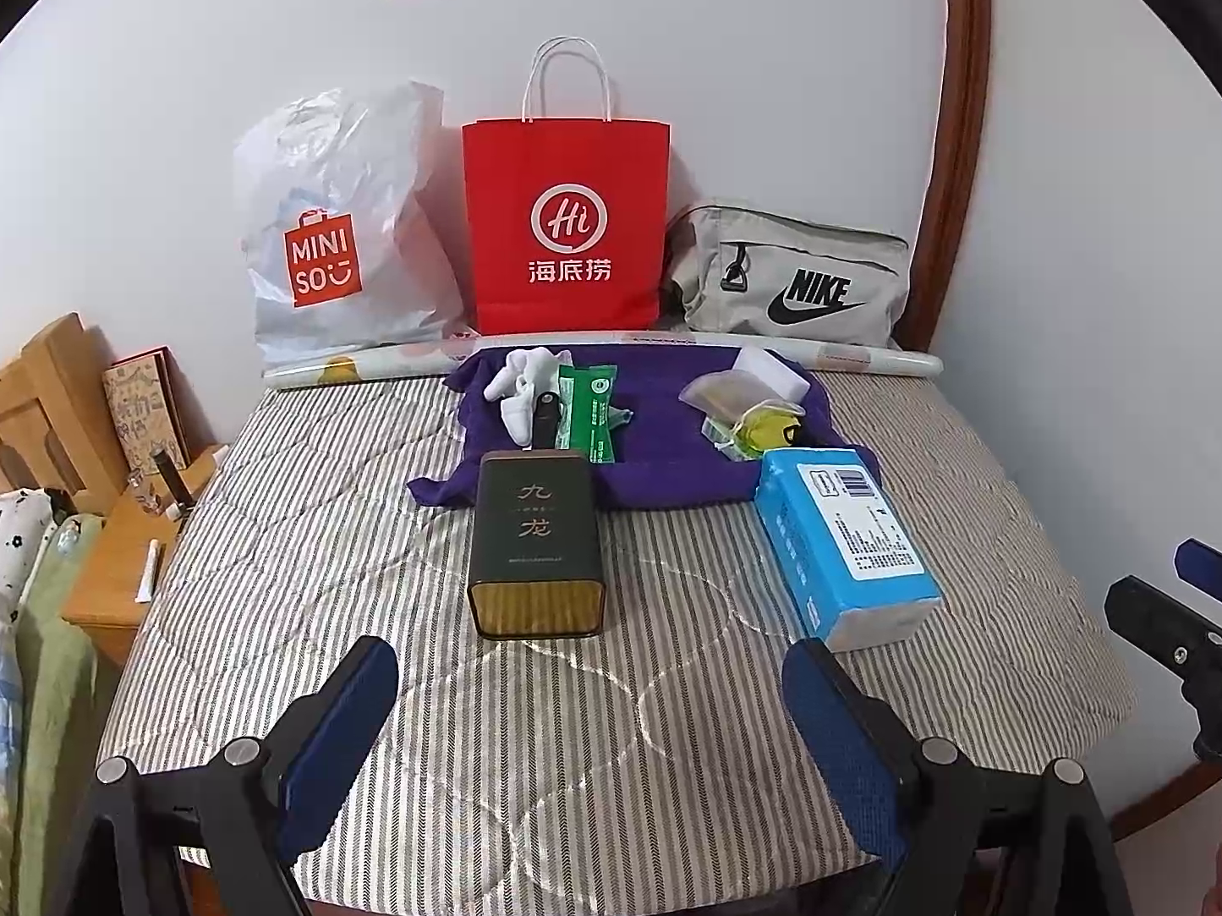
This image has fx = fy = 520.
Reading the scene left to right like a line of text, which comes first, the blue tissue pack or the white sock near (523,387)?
the white sock
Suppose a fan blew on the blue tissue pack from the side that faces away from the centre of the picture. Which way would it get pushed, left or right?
left
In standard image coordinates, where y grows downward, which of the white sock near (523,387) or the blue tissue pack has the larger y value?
the blue tissue pack
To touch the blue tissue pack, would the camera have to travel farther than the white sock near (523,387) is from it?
no
